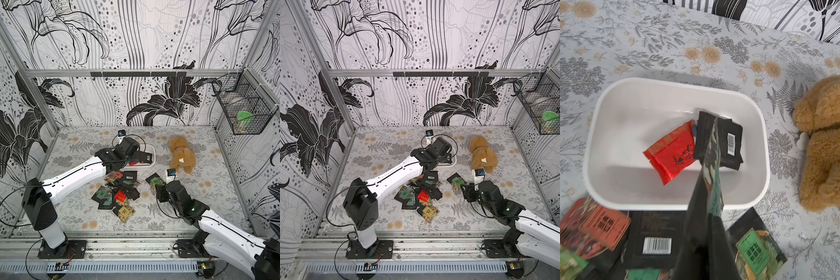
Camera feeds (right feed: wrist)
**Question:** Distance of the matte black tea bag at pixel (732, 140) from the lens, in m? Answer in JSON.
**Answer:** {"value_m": 0.322}

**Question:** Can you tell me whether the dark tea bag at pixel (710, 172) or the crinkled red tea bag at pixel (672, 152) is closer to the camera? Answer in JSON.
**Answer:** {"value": "dark tea bag"}

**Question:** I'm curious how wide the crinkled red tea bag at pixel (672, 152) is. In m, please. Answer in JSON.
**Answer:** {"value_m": 0.071}

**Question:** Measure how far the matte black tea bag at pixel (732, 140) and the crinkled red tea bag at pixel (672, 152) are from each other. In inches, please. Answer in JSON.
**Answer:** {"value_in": 4.2}

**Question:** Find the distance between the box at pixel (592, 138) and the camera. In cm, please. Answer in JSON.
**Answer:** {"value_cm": 22.2}

